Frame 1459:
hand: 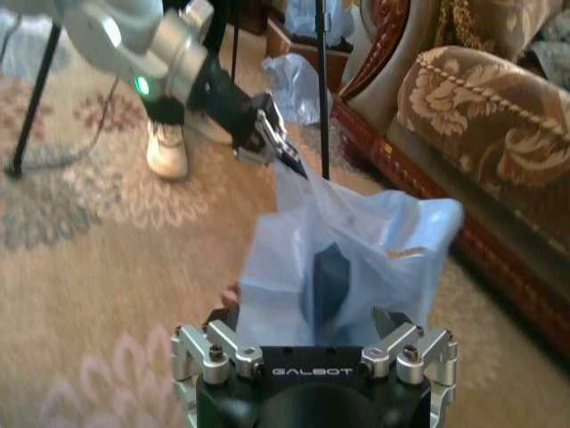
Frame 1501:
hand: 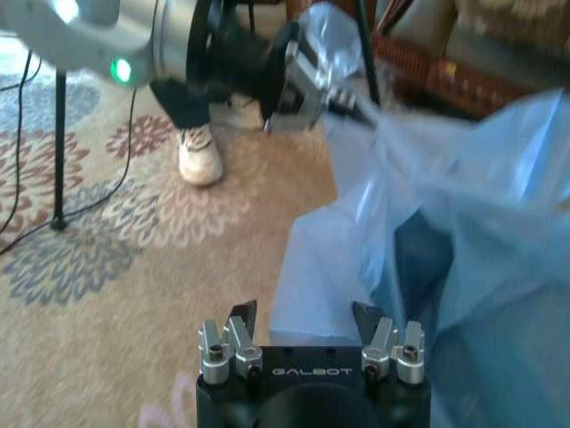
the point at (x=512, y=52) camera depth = 72.1 cm
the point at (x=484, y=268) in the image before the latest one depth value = 87.5 cm
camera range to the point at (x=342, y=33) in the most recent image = 126.7 cm
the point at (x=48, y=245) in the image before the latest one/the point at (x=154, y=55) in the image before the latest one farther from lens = The point at (x=48, y=245) in the image before the latest one
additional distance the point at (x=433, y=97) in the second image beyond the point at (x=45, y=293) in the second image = 44.9 cm
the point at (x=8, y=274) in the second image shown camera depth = 61.0 cm
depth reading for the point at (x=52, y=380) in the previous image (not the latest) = 46.8 cm
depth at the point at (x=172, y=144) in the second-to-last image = 85.2 cm
